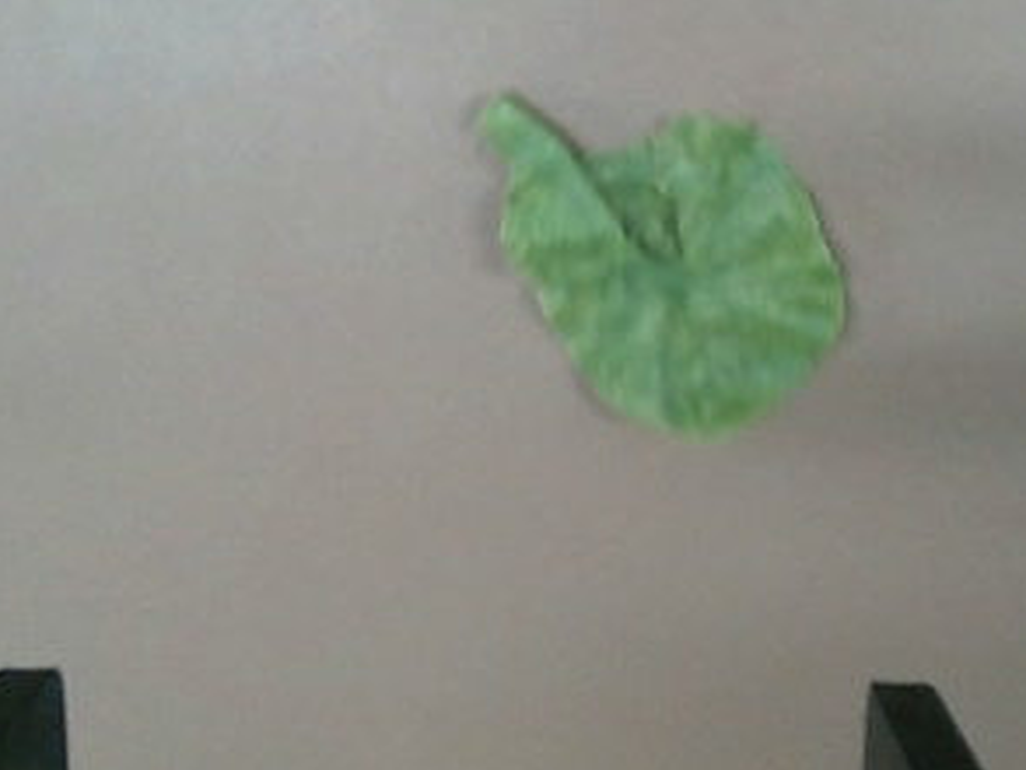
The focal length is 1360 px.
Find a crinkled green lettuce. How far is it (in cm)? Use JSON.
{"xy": [670, 253], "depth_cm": 48.9}
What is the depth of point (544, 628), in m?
0.514
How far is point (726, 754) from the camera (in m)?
0.516
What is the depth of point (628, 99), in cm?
48.8
